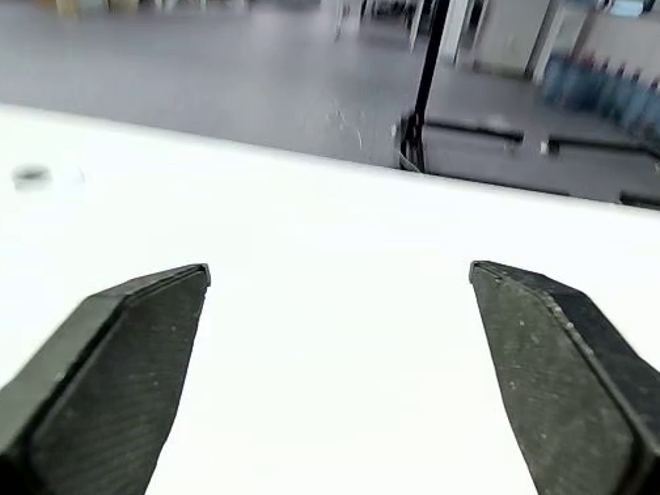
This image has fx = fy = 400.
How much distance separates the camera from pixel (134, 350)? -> 2.7 in
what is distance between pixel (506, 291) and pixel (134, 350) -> 2.8 in
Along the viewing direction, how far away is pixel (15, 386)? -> 2.1 in
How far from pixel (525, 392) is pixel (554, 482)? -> 0.6 in
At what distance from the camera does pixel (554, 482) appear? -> 2.5 in
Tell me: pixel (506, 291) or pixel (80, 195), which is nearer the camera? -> pixel (506, 291)
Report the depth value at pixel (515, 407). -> 3.1 in
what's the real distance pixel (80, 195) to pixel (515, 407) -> 15.2 in
